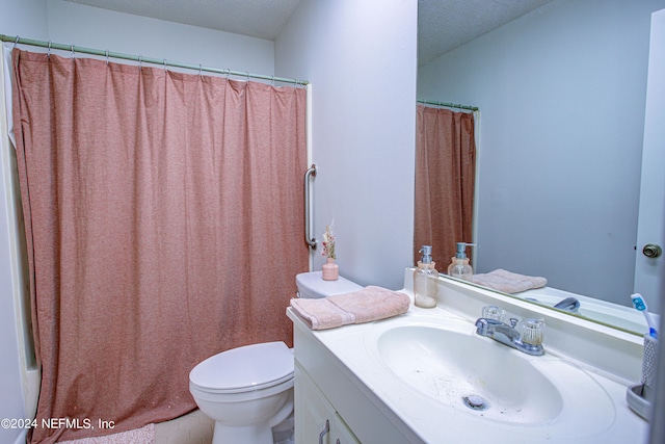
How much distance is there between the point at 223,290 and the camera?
193 cm

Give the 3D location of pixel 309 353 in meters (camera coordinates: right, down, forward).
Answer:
(-0.07, 0.40, 1.01)

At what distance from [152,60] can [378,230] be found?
1.47m

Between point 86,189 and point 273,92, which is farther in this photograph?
point 273,92

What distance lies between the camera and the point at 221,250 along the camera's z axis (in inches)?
75.4

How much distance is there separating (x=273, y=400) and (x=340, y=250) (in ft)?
2.53

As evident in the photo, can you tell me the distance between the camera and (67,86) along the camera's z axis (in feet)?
5.19

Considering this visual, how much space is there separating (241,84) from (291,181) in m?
0.63

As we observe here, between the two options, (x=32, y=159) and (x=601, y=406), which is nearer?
(x=601, y=406)

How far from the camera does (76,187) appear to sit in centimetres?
163

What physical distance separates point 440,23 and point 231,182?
1327 mm

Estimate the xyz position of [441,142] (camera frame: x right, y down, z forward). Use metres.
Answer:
(0.41, -0.30, 1.24)

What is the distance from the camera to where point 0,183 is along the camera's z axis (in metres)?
1.45

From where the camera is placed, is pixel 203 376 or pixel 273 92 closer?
pixel 203 376

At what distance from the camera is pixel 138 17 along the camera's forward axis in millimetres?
2318

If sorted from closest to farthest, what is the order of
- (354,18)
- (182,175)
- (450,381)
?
(450,381) < (354,18) < (182,175)

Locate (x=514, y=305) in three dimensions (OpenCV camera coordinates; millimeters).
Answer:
(504, 230, 904)

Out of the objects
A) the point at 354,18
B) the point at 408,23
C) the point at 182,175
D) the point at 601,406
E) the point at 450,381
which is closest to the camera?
the point at 601,406

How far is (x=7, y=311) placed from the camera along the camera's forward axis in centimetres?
147

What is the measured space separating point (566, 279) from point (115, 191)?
1.95 m

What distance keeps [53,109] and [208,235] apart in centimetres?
94

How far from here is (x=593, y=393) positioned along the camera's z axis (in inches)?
25.2

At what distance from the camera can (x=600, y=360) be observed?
716 mm
